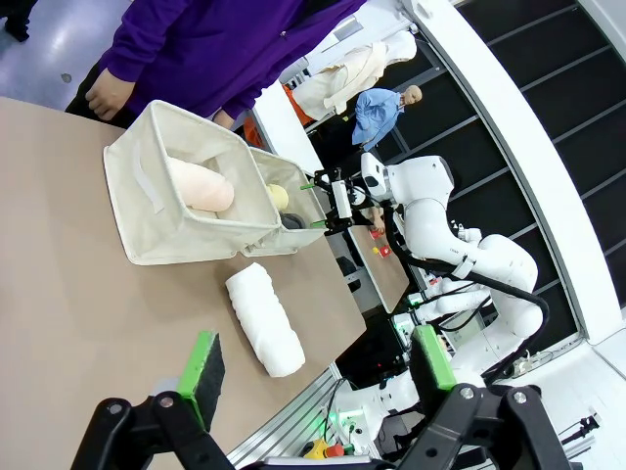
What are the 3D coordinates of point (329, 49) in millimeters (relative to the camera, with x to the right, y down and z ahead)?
(241, -2756, 4622)

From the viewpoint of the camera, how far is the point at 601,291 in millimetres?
3212

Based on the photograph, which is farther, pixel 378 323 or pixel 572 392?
pixel 572 392

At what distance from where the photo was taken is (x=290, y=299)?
0.859 meters

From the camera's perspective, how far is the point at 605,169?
319.3cm

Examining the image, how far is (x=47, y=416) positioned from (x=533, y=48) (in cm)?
522.1

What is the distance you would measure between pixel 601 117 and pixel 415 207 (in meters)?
4.409

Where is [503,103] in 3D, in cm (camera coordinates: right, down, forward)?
(232.8, -167.2, 367.5)

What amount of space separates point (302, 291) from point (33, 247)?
687 mm

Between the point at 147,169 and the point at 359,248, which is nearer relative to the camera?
the point at 147,169

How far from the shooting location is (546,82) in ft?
11.308

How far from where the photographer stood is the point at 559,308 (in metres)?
3.541

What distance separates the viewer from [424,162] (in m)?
0.705

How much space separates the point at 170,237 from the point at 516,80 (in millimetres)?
4617

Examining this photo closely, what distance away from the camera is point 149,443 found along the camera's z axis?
93mm

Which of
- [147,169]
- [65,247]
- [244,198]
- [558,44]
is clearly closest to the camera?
[65,247]

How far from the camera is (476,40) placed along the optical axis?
3766mm

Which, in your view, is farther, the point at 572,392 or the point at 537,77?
the point at 537,77

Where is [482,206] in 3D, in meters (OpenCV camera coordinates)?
(2.056, -0.415, 3.941)

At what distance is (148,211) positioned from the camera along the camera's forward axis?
0.479 meters

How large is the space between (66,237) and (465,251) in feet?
2.434

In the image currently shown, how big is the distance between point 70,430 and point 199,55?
663mm

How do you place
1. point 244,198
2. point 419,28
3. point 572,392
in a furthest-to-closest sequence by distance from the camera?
point 419,28 → point 572,392 → point 244,198
